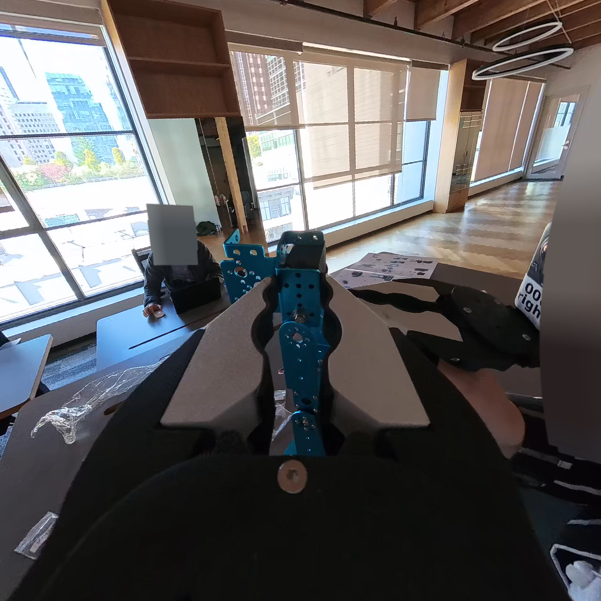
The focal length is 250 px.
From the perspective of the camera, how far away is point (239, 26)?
274.6 centimetres

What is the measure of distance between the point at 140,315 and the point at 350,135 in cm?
447.5

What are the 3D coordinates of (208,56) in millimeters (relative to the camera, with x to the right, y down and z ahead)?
(-964, -2559, 2645)

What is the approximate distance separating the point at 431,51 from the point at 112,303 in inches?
252.99

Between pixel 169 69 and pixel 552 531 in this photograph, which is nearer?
pixel 552 531

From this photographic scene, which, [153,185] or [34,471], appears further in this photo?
[153,185]

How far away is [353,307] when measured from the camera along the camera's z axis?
10.5cm

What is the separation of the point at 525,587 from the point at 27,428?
0.747 metres

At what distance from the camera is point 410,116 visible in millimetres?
4940

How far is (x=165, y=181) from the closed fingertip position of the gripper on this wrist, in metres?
3.100

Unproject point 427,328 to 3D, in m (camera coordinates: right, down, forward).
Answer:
(0.091, 0.020, 0.181)

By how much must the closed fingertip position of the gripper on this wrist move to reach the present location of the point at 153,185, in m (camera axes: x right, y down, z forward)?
(-1.754, -1.356, 2.852)

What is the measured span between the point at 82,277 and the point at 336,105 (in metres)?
4.370

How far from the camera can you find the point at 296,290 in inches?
5.56

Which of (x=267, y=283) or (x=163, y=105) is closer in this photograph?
(x=267, y=283)

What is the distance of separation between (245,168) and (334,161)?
2.117 meters

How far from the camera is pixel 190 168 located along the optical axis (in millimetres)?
2608

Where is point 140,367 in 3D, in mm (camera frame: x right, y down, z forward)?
(-373, 155, 586)

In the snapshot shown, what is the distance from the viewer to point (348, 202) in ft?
16.143

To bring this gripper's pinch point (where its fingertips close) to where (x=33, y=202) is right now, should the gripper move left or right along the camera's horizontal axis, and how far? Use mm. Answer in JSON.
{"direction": "left", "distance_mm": 2627}

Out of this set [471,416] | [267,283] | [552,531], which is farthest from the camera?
[552,531]

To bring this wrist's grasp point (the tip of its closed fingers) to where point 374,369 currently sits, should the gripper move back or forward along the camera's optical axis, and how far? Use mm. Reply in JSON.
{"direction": "back", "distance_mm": 75}

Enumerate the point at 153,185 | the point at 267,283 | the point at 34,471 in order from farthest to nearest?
the point at 153,185 → the point at 34,471 → the point at 267,283

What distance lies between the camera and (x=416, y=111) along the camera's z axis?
16.288 ft

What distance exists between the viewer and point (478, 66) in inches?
192.89

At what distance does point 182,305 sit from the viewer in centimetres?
166.2

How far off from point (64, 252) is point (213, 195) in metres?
1.710
